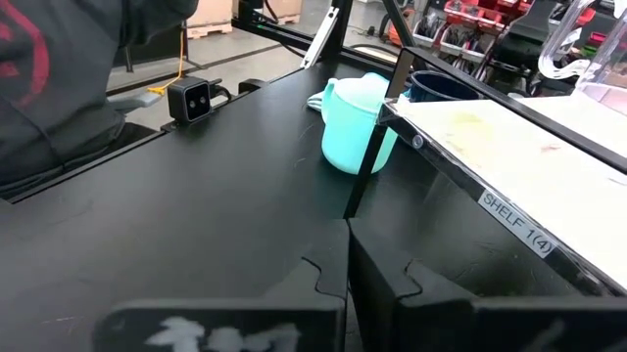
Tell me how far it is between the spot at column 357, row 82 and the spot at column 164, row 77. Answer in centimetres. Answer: around 230.3 cm
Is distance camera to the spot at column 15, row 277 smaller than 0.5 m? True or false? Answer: true
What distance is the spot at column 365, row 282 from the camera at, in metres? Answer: around 0.075 m
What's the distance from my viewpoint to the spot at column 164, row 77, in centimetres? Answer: around 228.4 cm
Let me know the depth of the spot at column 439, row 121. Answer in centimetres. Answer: around 19.0 cm
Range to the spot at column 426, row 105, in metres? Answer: around 0.208 m
